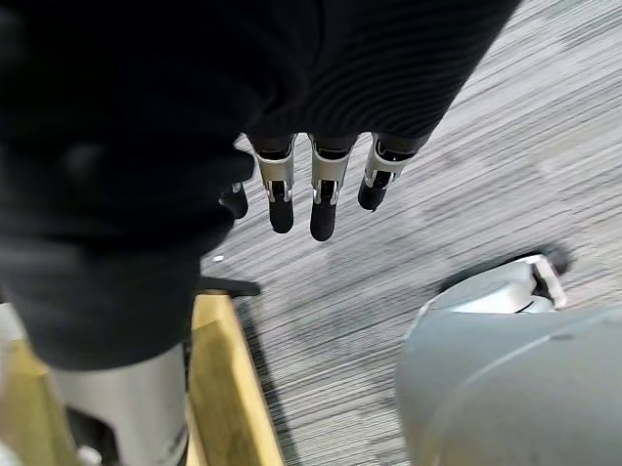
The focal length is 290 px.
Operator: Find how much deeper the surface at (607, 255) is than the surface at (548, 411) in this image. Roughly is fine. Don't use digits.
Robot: thirty-seven centimetres
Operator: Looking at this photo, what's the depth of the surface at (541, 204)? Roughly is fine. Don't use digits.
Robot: forty-eight centimetres
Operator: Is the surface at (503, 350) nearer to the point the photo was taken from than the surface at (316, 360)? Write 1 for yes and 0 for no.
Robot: 1
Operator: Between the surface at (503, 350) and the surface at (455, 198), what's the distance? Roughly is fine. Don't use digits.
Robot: forty-seven centimetres
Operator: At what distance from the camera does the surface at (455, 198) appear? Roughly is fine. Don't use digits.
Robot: fifty-two centimetres
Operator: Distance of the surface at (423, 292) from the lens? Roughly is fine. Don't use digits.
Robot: fifty-one centimetres
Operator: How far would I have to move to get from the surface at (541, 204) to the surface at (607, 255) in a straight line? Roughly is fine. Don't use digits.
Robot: eleven centimetres
